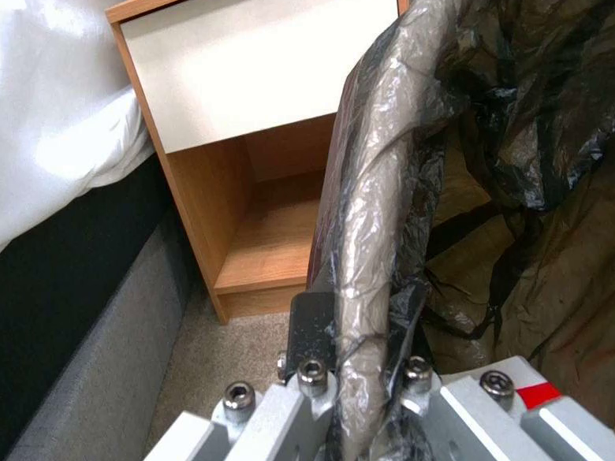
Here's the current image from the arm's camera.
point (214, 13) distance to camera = 0.496 m
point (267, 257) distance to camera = 0.715 m
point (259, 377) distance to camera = 0.622 m
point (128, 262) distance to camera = 0.577 m
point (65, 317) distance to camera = 0.456 m
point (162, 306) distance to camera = 0.671 m
